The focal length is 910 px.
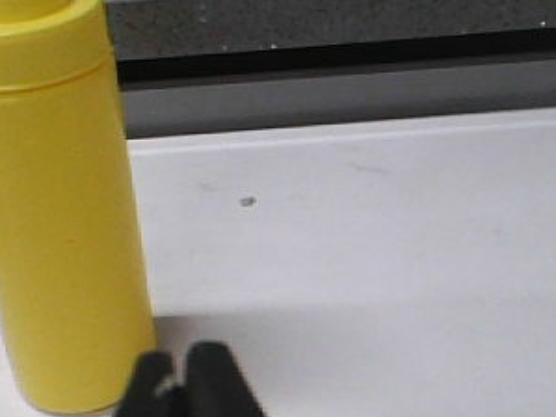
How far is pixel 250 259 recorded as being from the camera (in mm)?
468

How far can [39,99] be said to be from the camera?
0.983 feet

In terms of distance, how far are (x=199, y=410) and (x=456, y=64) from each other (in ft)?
1.74

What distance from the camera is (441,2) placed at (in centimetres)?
55.8

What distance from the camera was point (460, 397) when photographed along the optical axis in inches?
14.84

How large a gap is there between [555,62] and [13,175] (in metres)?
0.40

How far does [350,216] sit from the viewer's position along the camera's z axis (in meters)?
0.50

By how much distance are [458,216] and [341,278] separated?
8.2cm

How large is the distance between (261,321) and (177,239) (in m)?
0.09

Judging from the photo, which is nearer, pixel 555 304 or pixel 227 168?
pixel 555 304

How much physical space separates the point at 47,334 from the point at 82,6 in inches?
5.00

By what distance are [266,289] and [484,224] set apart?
122mm

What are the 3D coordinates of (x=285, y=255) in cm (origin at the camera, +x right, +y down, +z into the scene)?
(0.4, 2.4, 47.0)

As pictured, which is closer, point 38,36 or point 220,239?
point 38,36

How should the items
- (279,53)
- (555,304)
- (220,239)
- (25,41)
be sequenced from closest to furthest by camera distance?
(25,41) → (555,304) → (220,239) → (279,53)

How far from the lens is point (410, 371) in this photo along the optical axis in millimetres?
391

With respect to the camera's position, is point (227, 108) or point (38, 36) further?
point (227, 108)

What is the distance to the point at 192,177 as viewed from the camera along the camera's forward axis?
1.781 feet

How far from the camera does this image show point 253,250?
0.47 metres

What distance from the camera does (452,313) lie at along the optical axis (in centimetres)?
42.3

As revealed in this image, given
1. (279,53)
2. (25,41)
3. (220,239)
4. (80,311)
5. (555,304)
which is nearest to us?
(25,41)

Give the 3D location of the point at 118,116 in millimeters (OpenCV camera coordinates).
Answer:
(-58, -34, 331)

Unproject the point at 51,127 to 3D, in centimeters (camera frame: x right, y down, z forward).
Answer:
(-7.7, -2.7, 30.5)
